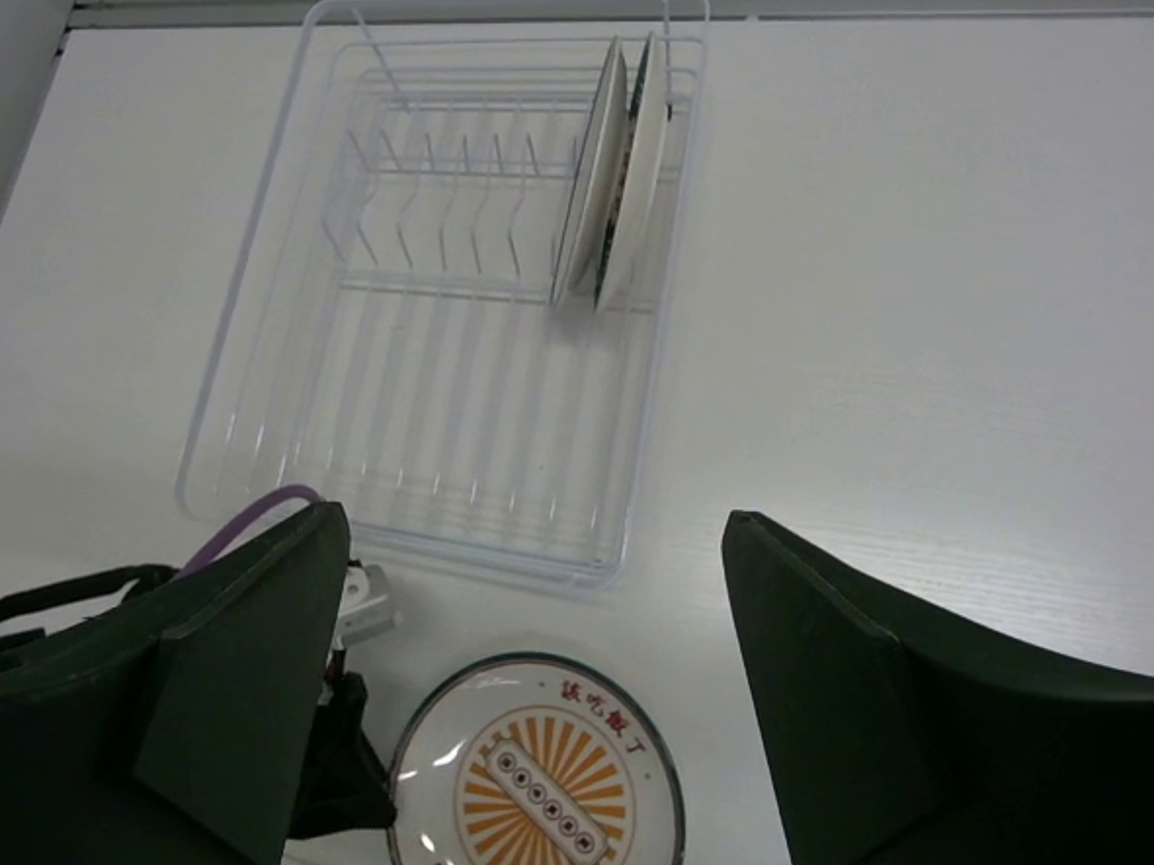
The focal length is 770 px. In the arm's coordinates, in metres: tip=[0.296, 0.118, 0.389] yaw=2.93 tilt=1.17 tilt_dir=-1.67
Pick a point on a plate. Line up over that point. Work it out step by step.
Plate: at (532, 766)
Where the gripper would land: (689, 615)
Gap right in the image ≈ -0.111 m
Gap up in the image ≈ -0.097 m
Image right, in the arm's axes = (cos(yaw), sin(yaw)) = (cos(2.93), sin(2.93)) = (-0.978, 0.210)
Image up, in the arm's axes = (-sin(yaw), cos(yaw)) = (-0.210, -0.978)
Move = gap right × image right + gap up × image up = -0.111 × (-0.978, 0.210) + (-0.097) × (-0.210, -0.978) = (0.129, 0.072) m
New position = tip + move = (0.296, 0.118) + (0.129, 0.072) = (0.425, 0.190) m
Distance to move = √(0.129² + 0.072²) = 0.148 m
Lined up already (within 0.02 m)? 0.148 ≥ 0.02, so no
